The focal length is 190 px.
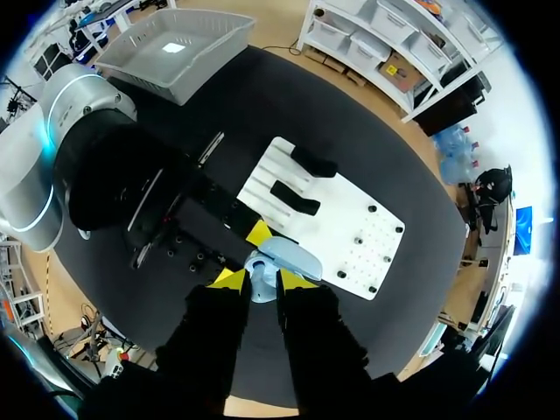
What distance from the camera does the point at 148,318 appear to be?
228 millimetres

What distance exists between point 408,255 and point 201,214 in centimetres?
39.6

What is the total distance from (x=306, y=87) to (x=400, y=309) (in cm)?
50.7

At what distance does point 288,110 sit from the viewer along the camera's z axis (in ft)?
0.96

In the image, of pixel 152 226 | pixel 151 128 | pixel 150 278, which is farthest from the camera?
pixel 151 128

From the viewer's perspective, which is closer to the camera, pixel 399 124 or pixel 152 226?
pixel 152 226

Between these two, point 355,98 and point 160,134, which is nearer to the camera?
point 160,134

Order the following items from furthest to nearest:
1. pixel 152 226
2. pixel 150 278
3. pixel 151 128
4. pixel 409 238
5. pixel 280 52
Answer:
1. pixel 280 52
2. pixel 409 238
3. pixel 151 128
4. pixel 150 278
5. pixel 152 226

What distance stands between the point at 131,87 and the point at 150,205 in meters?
0.37

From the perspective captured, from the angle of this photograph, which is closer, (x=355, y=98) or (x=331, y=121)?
(x=331, y=121)

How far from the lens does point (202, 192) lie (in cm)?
12.6

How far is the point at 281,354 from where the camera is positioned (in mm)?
249

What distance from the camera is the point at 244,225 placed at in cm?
12.7

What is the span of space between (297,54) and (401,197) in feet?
5.10

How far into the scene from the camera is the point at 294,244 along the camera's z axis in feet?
0.40

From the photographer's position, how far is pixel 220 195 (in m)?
0.13

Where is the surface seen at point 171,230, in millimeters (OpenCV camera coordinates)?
(-73, 20, 125)

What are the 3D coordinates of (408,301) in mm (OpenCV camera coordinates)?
(310, 218, 283)

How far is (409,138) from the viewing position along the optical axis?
1224 mm

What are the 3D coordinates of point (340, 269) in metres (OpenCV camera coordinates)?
(0.114, 0.103, 0.267)

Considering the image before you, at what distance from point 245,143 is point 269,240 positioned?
20.1 centimetres

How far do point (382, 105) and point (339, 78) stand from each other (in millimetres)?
451

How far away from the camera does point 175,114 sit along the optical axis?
0.27 m
